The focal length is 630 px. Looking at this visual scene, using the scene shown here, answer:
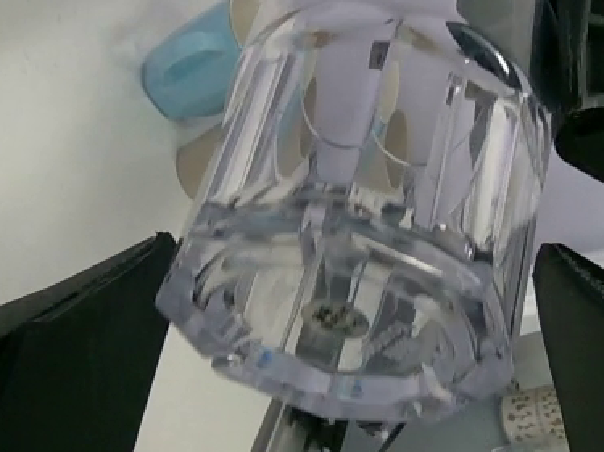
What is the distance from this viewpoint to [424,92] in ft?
0.387

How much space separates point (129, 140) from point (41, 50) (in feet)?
0.300

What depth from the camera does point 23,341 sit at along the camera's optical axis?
0.306 feet

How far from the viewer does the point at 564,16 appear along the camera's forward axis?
0.147 m

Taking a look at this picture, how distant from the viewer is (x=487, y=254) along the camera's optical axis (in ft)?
0.376

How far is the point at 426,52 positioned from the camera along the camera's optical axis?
12.0 cm

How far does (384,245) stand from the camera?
10.5 centimetres

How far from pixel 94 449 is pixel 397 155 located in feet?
0.242

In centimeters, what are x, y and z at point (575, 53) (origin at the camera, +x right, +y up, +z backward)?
(6.6, 4.1, -14.2)

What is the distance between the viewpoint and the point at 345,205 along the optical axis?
0.351 ft

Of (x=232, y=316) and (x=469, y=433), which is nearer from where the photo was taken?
(x=232, y=316)

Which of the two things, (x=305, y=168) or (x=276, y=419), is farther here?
(x=276, y=419)

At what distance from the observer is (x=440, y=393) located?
122mm

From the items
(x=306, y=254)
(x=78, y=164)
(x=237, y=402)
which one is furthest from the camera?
(x=237, y=402)

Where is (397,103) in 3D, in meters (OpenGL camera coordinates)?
(0.018, 0.023, -0.116)

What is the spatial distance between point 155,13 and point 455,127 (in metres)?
0.530

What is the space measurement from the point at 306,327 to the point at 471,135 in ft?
0.158

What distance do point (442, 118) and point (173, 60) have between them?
0.421 meters

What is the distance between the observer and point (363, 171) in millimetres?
111

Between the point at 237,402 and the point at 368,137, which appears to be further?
the point at 237,402

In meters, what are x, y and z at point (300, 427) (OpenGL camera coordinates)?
(0.000, -0.179, -0.580)

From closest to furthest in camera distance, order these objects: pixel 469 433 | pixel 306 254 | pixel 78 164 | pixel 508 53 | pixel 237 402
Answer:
pixel 306 254 → pixel 508 53 → pixel 78 164 → pixel 237 402 → pixel 469 433

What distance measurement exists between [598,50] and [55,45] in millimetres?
412
